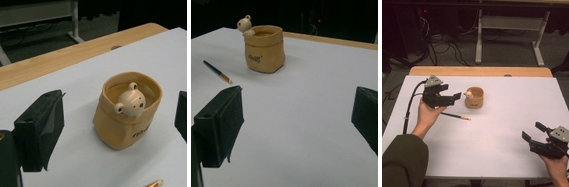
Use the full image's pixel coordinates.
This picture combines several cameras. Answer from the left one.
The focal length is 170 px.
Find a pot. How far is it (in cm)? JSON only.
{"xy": [126, 109], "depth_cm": 16.8}
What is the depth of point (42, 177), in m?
0.201
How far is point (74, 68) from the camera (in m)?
0.357
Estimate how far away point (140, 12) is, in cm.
119.2
